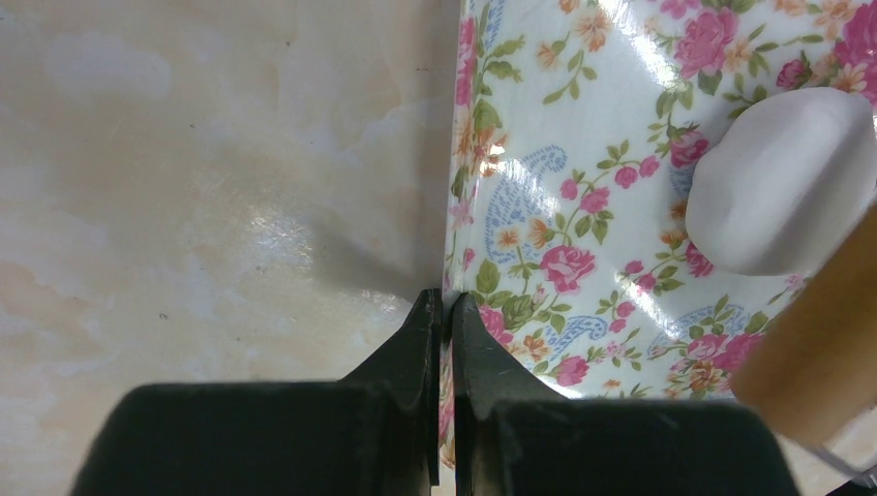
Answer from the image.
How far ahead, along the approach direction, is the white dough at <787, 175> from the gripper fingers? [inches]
0.6 inches
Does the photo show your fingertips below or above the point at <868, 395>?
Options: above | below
above
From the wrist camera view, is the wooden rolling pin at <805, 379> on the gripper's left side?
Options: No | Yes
No
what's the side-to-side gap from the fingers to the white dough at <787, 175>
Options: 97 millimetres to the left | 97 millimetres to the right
97 millimetres to the right
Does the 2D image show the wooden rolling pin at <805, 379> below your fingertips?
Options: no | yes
yes
